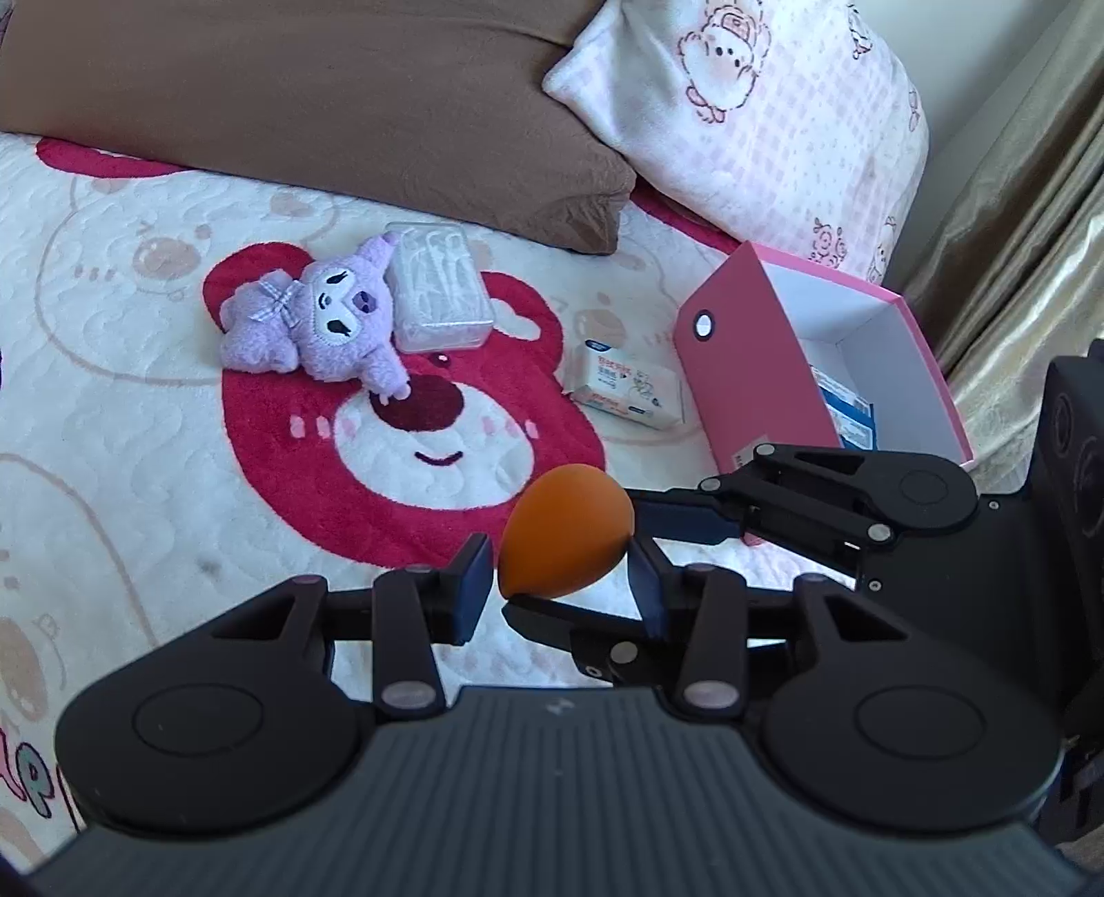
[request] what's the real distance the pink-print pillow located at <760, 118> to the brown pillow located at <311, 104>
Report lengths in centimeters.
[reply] 39.7 cm
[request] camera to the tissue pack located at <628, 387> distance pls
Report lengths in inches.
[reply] 13.8 in
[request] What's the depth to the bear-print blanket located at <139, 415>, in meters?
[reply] 0.208 m
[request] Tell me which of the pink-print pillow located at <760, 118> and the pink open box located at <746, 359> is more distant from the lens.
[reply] the pink-print pillow
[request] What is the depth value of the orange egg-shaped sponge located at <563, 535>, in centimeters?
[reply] 14.4 cm
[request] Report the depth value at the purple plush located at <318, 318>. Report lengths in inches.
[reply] 9.8 in
